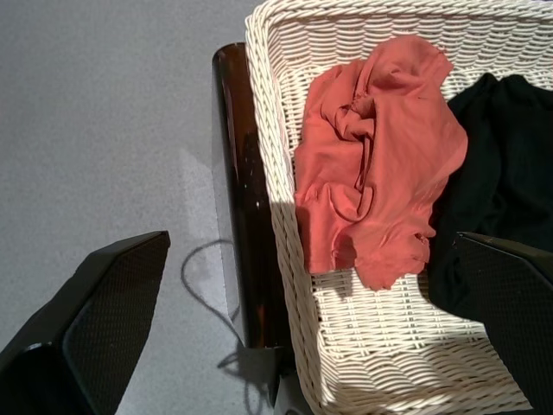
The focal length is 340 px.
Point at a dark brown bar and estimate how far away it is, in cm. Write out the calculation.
Location: (246, 198)
Edge pixels: (222, 47), (269, 347)
Span in pixels = sqrt((269 - 222)**2 + (347 - 47)**2) = 304 px
Real span ~ 26.8 cm
Depth = focal length * real span / span in pixels = 340 * 26.8 / 304 = 30.0 cm
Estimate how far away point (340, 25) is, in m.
0.282
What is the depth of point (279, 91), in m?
0.292
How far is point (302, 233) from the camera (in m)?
0.249
